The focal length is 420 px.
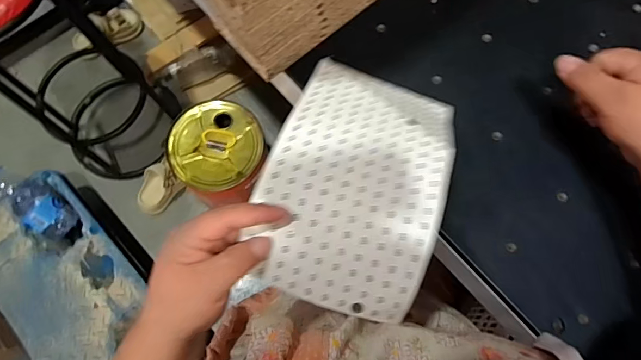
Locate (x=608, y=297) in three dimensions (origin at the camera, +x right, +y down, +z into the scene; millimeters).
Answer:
(258, 105, 377)

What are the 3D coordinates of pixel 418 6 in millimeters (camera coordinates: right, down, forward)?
(106, -189, 460)

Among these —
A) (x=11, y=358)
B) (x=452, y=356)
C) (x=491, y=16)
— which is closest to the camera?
(x=452, y=356)

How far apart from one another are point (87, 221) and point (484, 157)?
110.3cm

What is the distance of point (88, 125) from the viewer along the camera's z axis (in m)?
1.433

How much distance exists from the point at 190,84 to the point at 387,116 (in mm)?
1142

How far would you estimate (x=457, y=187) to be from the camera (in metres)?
0.399

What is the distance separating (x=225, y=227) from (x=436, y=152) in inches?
6.95

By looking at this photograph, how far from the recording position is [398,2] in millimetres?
462

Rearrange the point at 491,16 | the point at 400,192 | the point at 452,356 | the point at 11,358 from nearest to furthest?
the point at 452,356, the point at 400,192, the point at 491,16, the point at 11,358

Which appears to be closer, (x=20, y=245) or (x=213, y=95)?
(x=20, y=245)

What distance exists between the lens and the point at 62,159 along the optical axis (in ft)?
4.300

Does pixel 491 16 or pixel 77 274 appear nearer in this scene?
pixel 491 16

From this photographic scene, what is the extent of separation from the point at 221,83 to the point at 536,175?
1.178m

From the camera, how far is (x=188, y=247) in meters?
0.290

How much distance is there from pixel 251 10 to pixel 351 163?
0.483ft

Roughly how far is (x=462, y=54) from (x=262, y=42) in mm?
212

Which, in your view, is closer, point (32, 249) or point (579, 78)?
point (579, 78)

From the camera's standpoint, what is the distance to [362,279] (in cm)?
30.9

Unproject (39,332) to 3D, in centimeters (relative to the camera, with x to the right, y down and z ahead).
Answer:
(-70.9, 38.6, 106.7)

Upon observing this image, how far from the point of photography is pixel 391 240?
30.7 cm

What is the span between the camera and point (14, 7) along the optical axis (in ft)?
2.474

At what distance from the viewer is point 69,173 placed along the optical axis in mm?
1339
